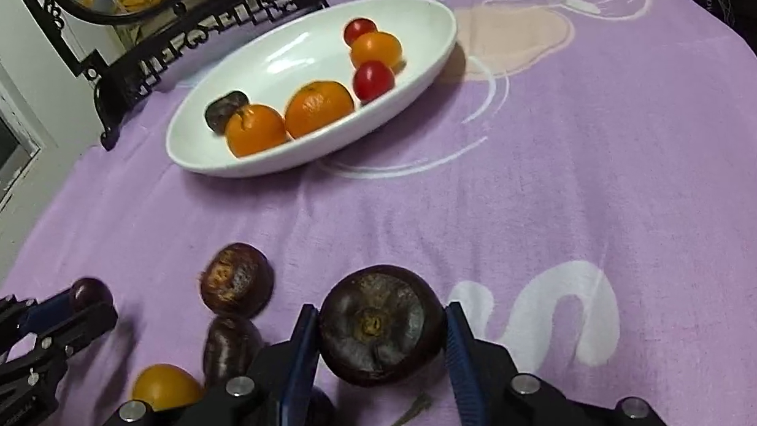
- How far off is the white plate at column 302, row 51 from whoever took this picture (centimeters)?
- Approximately 36.2 cm
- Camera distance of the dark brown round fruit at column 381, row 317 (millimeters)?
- Approximately 113 mm
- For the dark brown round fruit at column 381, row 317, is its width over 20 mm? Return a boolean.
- True
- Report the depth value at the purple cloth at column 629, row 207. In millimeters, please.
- Approximately 144 mm
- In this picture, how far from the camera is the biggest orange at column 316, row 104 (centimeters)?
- Approximately 21.6 cm
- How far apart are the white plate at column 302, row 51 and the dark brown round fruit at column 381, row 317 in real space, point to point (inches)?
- Approximately 13.1 in
